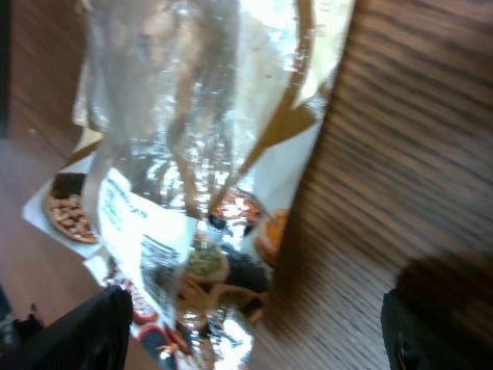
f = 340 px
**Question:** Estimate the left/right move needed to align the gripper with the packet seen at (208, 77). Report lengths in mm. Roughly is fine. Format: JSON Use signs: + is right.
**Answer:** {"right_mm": -17}

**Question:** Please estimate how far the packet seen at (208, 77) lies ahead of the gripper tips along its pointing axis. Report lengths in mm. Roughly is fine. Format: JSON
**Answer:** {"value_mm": 31}

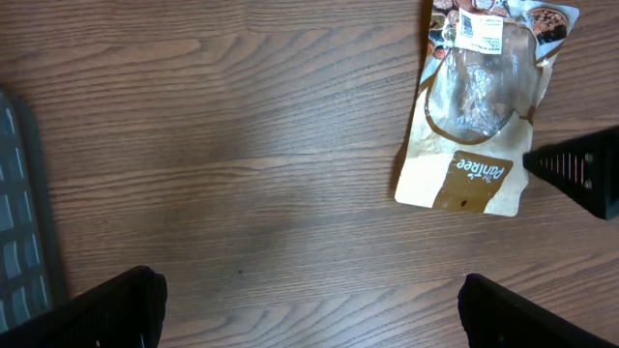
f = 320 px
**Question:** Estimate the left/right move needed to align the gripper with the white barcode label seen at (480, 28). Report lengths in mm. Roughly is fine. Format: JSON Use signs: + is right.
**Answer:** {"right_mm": 178}

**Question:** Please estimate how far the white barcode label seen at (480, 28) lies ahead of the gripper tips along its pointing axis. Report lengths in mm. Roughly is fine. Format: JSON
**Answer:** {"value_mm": 292}

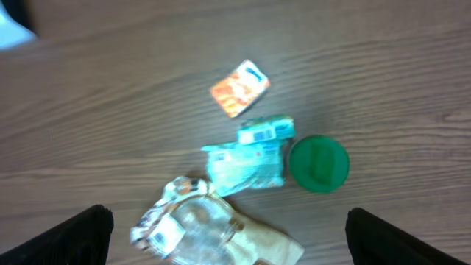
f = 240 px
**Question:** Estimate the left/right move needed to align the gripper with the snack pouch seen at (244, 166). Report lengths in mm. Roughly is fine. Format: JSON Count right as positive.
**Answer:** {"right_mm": 15}

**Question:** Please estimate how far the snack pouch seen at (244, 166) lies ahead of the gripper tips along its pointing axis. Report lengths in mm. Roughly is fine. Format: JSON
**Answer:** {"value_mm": 219}

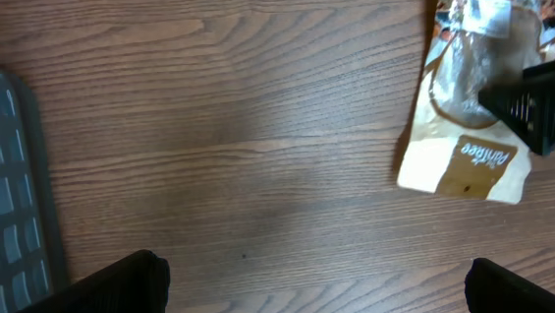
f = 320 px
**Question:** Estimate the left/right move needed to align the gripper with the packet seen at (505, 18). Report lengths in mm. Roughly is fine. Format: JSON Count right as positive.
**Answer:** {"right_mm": 199}

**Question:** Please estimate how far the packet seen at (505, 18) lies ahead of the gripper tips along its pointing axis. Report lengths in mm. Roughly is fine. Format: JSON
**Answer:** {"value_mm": 292}

